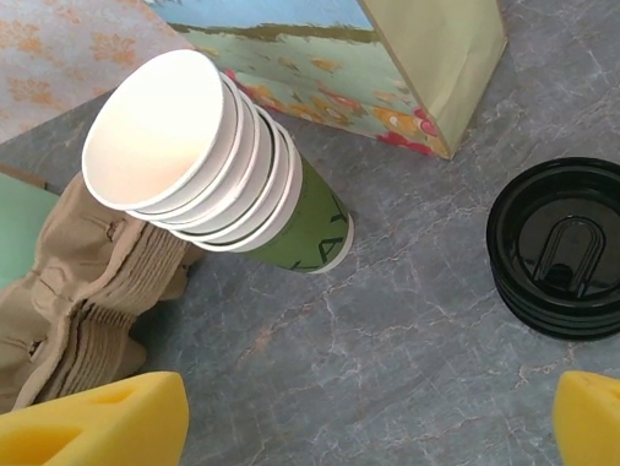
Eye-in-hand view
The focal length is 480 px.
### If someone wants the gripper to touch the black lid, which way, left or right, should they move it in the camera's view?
Right.

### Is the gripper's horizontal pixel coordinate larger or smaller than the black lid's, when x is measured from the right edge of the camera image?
Larger.

